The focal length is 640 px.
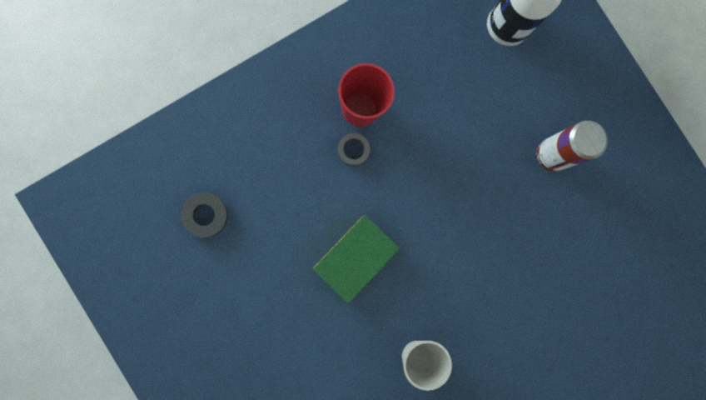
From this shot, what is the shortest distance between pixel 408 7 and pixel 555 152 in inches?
12.62

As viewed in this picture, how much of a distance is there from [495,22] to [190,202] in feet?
1.741

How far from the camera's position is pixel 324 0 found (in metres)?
1.936

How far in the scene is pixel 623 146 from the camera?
1008mm

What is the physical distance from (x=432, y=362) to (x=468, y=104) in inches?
15.58

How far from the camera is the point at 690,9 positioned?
85.8cm

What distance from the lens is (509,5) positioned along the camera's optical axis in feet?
2.965

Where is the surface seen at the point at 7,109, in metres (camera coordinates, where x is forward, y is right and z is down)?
(1.839, -0.994, -0.260)

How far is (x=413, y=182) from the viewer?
979mm

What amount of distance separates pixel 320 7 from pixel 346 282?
1.227 m

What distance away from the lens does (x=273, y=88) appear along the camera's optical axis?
3.203 ft

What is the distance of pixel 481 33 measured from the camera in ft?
3.307

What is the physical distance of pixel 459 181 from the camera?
0.984 m

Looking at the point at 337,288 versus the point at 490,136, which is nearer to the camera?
the point at 337,288

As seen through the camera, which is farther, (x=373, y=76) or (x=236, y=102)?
(x=236, y=102)

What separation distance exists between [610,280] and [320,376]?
46.8 cm

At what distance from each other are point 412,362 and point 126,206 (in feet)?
1.585

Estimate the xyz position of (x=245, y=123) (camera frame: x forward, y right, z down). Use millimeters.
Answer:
(968, -163, -115)

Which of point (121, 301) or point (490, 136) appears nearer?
point (121, 301)

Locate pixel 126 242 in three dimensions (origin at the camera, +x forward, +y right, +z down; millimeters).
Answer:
(940, -333, 63)

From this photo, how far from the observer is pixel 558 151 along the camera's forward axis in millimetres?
910
